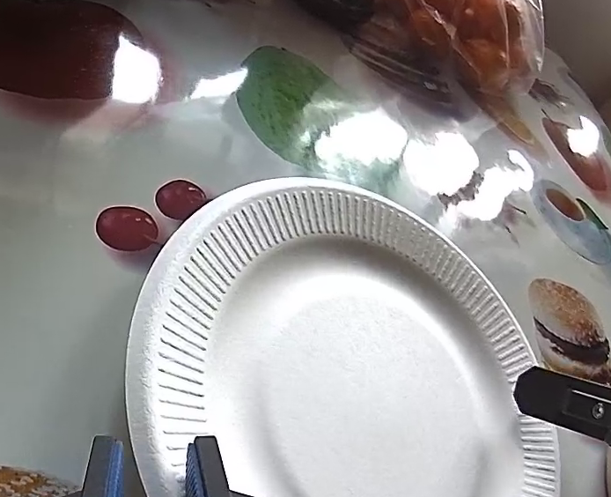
Can you measure the surface at (221, 477) to the surface at (585, 120), in millimeters? Tell me briefly.
Estimated: 563 millimetres.
Say the depth of the surface at (249, 476). I need it in millimeters. Answer in a sentence.
I'd estimate 137 millimetres.
Report the depth value at the surface at (133, 211). I need it in millimeters. Tell me briefly.
Somewhere near 177 millimetres.
What distance is the surface at (47, 315) from the camera at, in millimeters? Tell me briefly.
141 millimetres.
